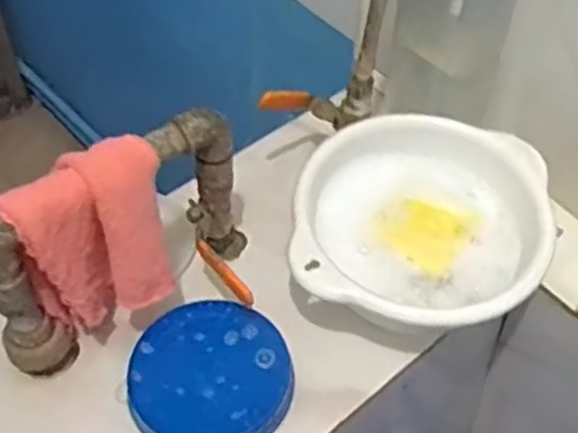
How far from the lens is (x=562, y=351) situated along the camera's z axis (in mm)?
894

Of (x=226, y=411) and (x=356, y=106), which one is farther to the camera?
(x=356, y=106)

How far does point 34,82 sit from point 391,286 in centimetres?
143.8

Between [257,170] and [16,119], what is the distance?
1.302 m

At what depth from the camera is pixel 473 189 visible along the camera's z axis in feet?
2.153

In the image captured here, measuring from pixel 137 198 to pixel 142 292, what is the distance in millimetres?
77

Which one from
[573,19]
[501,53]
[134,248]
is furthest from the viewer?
[501,53]

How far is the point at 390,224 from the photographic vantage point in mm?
619

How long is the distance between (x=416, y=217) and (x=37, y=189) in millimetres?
304

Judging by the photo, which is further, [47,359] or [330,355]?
[330,355]

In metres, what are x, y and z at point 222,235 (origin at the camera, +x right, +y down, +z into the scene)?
(-0.056, 0.016, 0.636)

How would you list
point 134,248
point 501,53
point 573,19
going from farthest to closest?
point 501,53
point 573,19
point 134,248

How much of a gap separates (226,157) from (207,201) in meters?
0.045

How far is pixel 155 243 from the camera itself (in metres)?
0.541

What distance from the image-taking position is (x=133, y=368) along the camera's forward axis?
0.564 metres

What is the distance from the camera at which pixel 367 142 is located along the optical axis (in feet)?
2.132

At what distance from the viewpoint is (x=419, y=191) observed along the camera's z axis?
64.4 cm

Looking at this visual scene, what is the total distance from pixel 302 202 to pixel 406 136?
12.9 centimetres

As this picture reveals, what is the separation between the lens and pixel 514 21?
62.2 cm

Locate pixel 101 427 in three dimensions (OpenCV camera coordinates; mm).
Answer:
(-134, 152, 545)

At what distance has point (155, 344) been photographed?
0.573 meters

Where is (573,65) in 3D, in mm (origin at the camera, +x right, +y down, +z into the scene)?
(235, -124, 609)

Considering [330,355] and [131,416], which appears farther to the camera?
[330,355]
